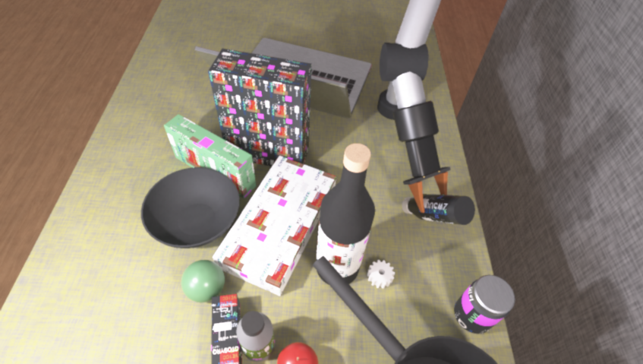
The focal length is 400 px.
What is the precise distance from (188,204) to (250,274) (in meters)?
0.209

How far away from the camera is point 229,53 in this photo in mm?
693

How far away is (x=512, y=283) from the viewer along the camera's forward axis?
1148 mm

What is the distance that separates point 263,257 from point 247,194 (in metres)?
0.168

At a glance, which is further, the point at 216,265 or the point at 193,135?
the point at 193,135

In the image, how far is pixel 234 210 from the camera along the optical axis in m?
0.720

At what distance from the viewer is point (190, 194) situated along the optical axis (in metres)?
0.767

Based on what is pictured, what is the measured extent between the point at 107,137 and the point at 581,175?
1.028m

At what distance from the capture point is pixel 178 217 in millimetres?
743

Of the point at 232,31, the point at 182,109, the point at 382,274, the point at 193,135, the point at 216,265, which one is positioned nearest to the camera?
the point at 216,265

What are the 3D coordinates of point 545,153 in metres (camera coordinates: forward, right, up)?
(1.015, 0.566, 0.071)

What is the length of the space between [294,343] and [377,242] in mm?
244

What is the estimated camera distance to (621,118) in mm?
767

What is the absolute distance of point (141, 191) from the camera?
0.779 meters

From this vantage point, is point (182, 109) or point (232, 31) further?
point (232, 31)

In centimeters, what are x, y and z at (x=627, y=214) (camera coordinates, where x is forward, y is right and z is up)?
(74.0, 56.4, -6.0)

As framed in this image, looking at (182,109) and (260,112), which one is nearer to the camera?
(260,112)

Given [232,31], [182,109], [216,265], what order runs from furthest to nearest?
[232,31] → [182,109] → [216,265]

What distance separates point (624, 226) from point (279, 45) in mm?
868

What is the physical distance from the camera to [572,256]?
0.891 m

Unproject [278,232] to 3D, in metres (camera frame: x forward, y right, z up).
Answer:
(0.690, -0.075, -0.086)

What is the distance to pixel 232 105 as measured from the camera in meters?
0.714

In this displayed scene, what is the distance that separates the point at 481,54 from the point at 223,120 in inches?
92.49
